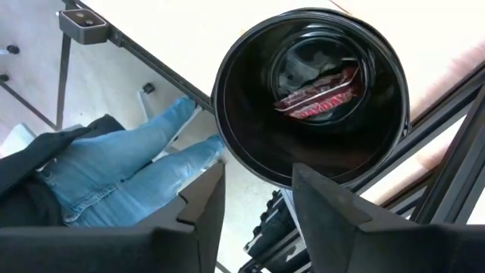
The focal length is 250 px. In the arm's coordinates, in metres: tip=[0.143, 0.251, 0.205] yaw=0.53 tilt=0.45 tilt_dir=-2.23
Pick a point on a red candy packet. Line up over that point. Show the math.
Red candy packet: at (330, 91)
Spot straight below the gripper: (328, 66)
Offset right in the image ≈ 0.008 m
Offset up in the image ≈ -0.021 m
Image right, in the arm's axes = (cos(yaw), sin(yaw)) = (cos(0.53), sin(0.53)) = (0.863, 0.506)
Image up, in the arm's axes = (-sin(yaw), cos(yaw)) = (-0.506, 0.863)
Move = offset right × image right + offset up × image up = 0.008 × (0.863, 0.506) + (-0.021) × (-0.506, 0.863) = (0.018, -0.014) m
New position = tip + move = (0.143, 0.251) + (0.018, -0.014) = (0.161, 0.237) m
Length of the move = √(0.018² + (-0.014)²) = 0.023 m
Lined up before moving (within 0.02 m)? 0.023 ≥ 0.02, so no
